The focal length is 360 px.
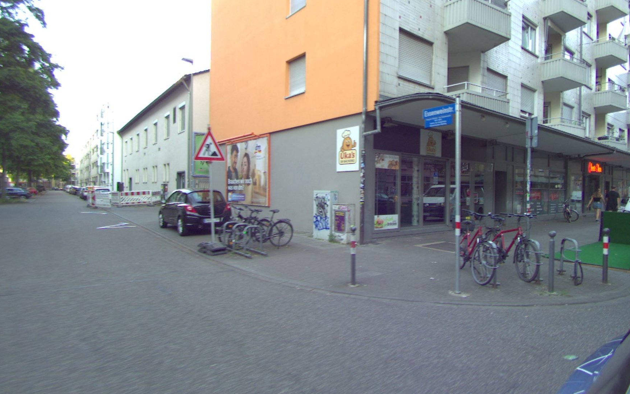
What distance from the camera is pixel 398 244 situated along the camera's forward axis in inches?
380

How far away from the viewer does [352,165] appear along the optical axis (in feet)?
33.6

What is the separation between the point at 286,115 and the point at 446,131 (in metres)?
5.51

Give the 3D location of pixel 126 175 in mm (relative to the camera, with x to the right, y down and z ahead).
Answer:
(-23514, -2524, 43793)

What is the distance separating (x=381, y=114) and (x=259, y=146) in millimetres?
5736

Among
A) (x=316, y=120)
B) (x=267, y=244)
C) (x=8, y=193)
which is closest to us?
(x=267, y=244)

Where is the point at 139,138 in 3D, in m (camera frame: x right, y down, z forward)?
(-18.53, -5.94, 36.96)

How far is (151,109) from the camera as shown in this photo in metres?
32.6

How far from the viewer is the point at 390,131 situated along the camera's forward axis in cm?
1047

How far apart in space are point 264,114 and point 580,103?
1714cm

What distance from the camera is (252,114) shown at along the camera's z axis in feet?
47.6

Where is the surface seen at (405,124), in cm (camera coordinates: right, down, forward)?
(272, -209, 1092)

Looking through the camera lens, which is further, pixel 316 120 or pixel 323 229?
pixel 316 120

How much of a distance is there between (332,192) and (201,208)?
13.5 ft

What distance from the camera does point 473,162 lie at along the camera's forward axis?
1351 centimetres

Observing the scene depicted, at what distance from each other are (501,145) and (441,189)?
289 cm

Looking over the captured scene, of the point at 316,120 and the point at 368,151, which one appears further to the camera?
the point at 316,120

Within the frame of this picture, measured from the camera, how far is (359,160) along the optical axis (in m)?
10.1

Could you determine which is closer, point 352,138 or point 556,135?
point 352,138

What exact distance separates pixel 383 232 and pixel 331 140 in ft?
9.99

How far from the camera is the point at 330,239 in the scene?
33.5ft

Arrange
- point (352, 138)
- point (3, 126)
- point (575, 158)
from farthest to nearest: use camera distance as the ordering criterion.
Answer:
point (3, 126) > point (575, 158) > point (352, 138)

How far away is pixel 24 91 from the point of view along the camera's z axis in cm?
1772
